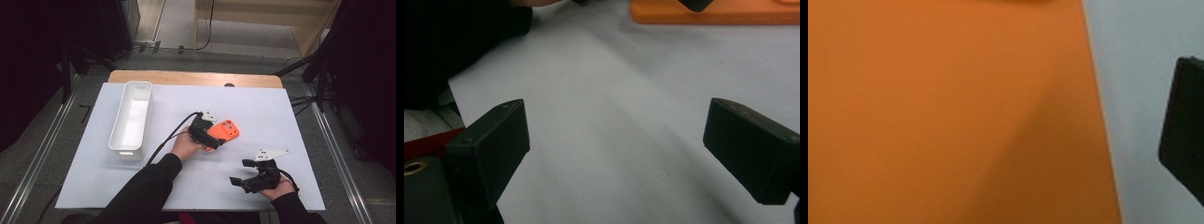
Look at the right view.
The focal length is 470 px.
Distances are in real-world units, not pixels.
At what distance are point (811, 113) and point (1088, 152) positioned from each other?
62 millimetres

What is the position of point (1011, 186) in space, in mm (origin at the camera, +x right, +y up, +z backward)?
(1, -15, -102)

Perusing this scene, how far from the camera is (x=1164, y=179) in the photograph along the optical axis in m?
0.128

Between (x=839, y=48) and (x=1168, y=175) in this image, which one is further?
(x=1168, y=175)

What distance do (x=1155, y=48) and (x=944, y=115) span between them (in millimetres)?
73

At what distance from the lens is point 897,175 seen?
9.5 cm

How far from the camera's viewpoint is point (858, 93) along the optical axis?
9.9 centimetres

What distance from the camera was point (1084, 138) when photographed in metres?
0.112

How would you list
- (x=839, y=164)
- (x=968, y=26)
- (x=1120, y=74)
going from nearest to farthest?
(x=839, y=164), (x=968, y=26), (x=1120, y=74)

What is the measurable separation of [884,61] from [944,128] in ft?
0.068

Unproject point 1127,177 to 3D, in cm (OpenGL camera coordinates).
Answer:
(2.9, -1.6, -12.5)

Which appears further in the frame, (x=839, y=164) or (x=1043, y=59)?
(x=1043, y=59)

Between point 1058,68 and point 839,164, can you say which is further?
point 1058,68

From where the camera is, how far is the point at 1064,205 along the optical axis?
0.341ft

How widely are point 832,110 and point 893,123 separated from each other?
13mm

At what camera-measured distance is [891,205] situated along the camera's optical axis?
0.092 metres

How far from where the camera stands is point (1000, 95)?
0.361ft

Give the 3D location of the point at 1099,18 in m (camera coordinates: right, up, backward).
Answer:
(0.027, 0.028, -0.145)

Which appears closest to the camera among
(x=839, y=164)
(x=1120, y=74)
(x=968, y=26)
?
(x=839, y=164)

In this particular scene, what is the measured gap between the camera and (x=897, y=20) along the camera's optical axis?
0.359 ft

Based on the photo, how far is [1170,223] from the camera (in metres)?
0.124
